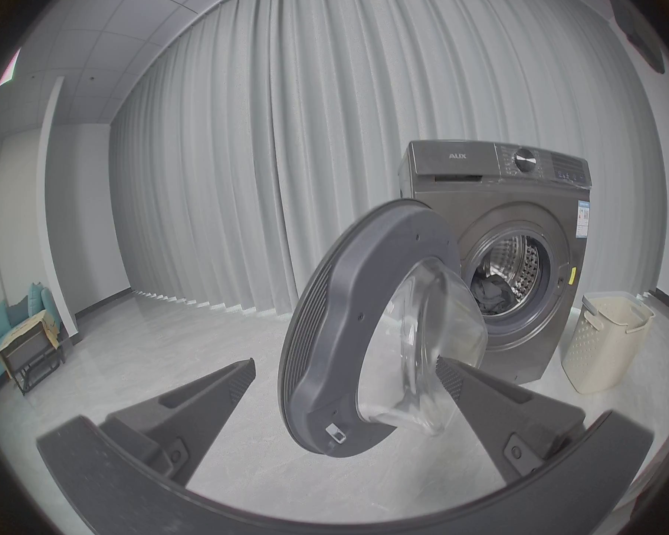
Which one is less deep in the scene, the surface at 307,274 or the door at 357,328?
door at 357,328
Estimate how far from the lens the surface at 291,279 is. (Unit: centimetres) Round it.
118
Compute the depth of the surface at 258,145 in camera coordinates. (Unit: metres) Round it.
0.98
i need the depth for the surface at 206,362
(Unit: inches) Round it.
36
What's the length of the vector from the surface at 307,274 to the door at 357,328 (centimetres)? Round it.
102
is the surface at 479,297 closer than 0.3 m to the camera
No.
